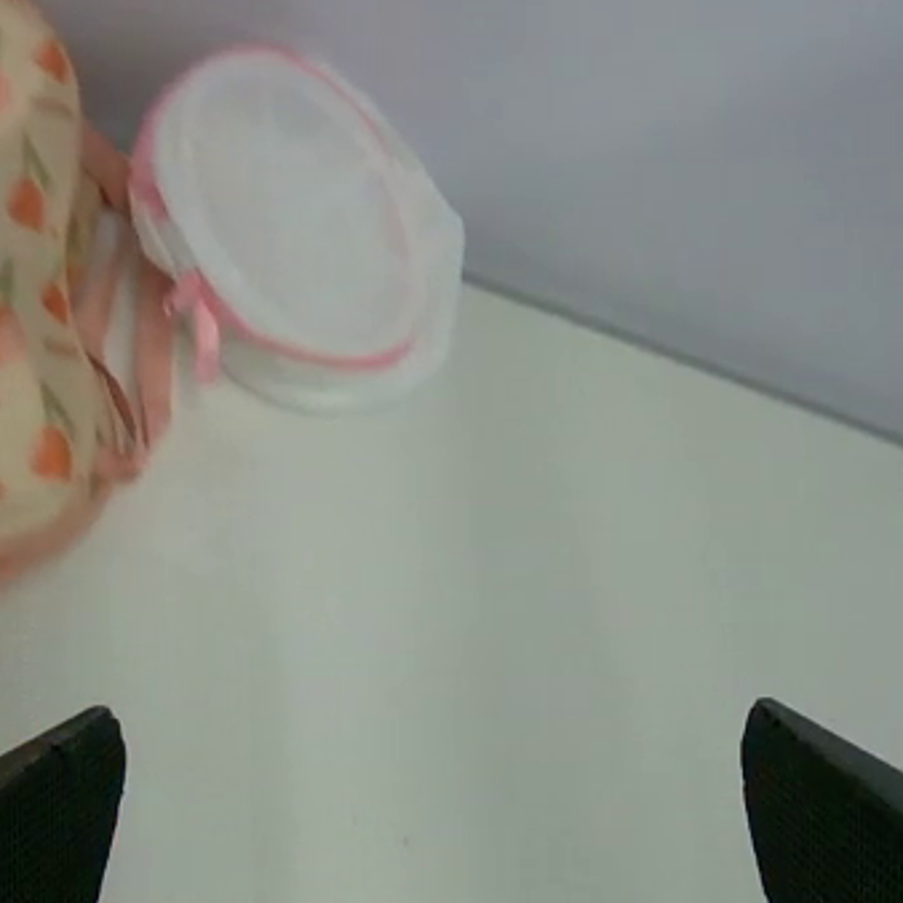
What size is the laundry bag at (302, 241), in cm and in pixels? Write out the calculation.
Real size ≈ 18.2 cm
Endpoints: (211, 57), (383, 402)
Size in pixels = sqrt((383 - 211)^2 + (402 - 57)^2) = 385 px
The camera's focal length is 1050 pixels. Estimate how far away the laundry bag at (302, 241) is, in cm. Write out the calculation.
Depth = focal length * real size / size in pixels = 1050 * 18.2 / 385 = 49.6 cm
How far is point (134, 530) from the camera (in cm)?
48.4
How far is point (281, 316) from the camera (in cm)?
48.1
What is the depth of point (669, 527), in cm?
69.7
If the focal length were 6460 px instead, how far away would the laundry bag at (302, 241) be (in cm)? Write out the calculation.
Depth = focal length * real size / size in pixels = 6460 * 18.2 / 385 = 305.4 cm
